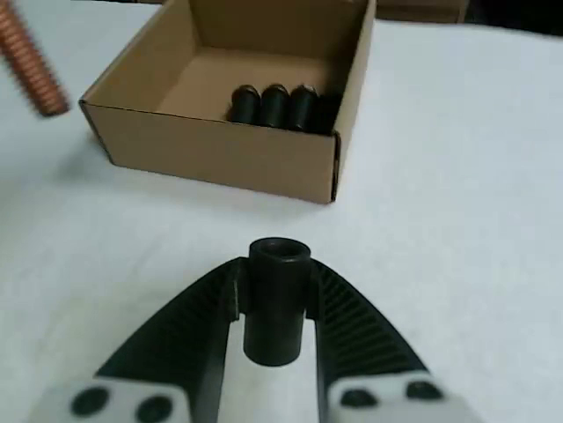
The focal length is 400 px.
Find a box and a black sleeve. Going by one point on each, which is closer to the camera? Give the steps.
Box: pixel (221, 150), depth ≈ 23.3 cm
Black sleeve: pixel (277, 299), depth ≈ 12.6 cm
Compare the depths: 12.6 < 23.3
Answer: black sleeve
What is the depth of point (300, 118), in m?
0.272
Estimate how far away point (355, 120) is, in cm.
29.1
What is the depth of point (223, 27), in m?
0.342
